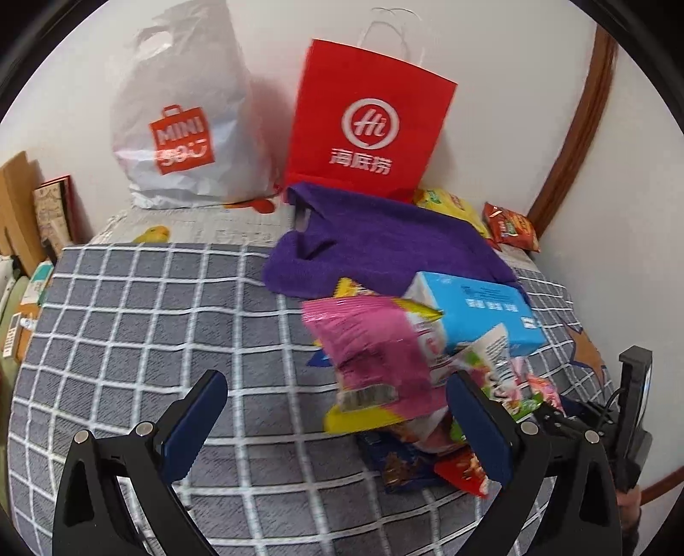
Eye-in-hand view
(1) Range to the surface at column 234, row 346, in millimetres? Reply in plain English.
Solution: The surface at column 234, row 346 lies at roughly 208 millimetres from the camera.
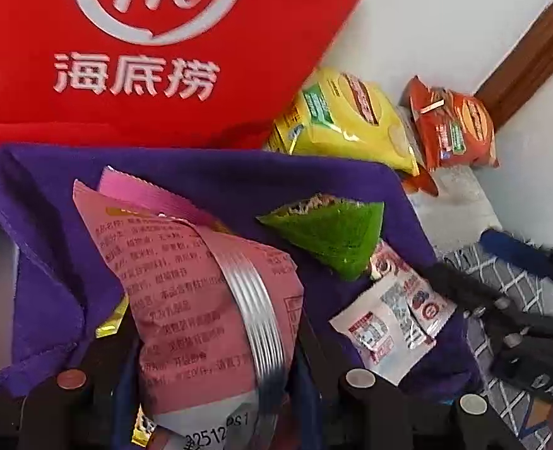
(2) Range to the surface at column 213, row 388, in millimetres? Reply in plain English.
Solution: The surface at column 213, row 388 lies at roughly 86 millimetres from the camera.
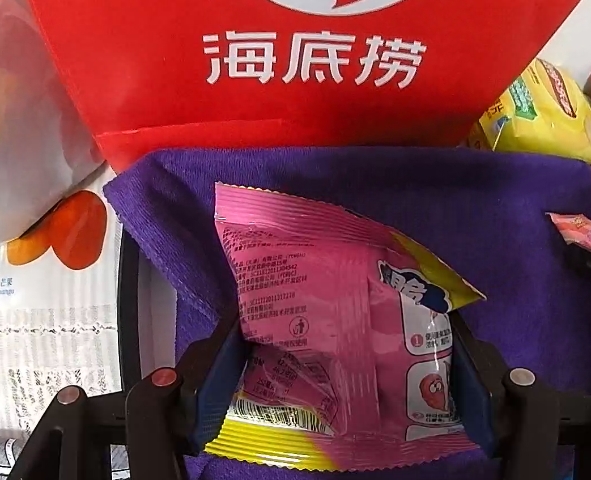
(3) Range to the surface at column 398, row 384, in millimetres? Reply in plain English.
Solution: The surface at column 398, row 384 lies at roughly 87 millimetres from the camera.
